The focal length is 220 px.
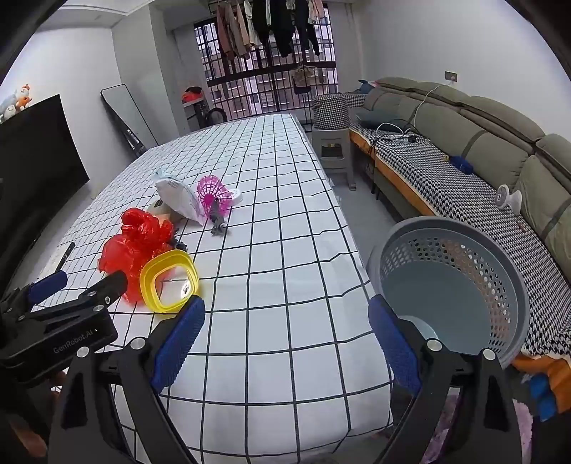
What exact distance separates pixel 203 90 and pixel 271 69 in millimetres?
1208

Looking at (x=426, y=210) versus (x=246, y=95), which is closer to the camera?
(x=426, y=210)

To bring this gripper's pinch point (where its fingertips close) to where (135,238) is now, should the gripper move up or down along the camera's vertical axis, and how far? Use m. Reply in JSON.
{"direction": "up", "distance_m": 0.043}

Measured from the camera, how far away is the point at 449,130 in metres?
1.06

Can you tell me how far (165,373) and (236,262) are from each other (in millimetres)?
196

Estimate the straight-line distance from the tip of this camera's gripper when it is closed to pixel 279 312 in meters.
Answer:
0.08

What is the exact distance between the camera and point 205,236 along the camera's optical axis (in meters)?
0.30

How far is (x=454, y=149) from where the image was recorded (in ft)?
3.38

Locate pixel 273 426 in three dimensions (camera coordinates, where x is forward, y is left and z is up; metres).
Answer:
(0.122, 0.010, -0.137)

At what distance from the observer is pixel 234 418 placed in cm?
12.8

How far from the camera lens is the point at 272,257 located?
0.25m

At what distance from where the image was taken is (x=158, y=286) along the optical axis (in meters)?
0.24

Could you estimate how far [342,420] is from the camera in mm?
118

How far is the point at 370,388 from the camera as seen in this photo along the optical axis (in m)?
0.13

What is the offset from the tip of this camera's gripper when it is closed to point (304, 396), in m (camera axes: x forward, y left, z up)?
(0.009, -0.013, -0.080)

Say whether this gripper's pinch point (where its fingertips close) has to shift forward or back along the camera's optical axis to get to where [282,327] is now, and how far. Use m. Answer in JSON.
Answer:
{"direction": "forward", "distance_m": 0.059}

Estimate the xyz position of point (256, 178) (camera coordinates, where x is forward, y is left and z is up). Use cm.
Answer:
(41.3, 5.9, 12.8)

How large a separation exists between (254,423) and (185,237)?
0.883ft

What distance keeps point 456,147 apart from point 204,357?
1.63 metres

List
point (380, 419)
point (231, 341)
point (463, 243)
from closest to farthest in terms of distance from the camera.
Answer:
point (380, 419), point (231, 341), point (463, 243)

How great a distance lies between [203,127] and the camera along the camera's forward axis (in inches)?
110.53

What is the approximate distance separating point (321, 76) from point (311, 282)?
411.9 centimetres

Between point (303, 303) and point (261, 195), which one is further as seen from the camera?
point (261, 195)

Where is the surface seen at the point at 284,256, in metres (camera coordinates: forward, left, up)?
(0.253, 0.002, -0.015)

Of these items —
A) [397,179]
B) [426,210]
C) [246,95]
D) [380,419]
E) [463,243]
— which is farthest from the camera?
[246,95]

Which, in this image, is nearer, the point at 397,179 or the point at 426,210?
the point at 426,210

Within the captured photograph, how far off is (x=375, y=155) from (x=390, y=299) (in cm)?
115.1
